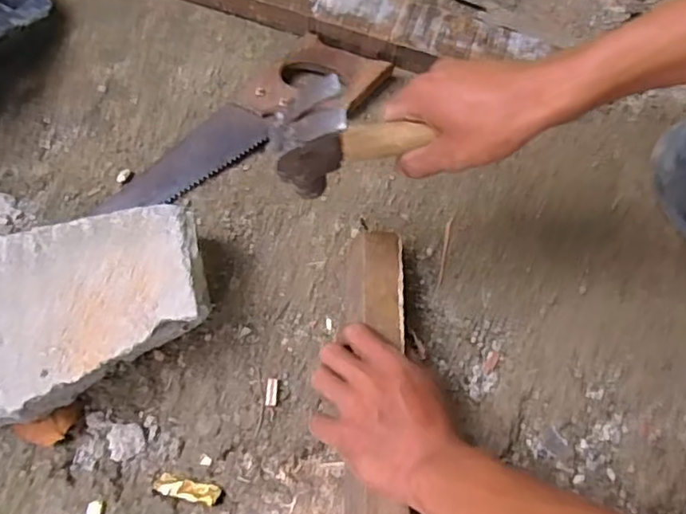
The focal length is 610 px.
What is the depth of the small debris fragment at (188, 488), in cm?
48.8
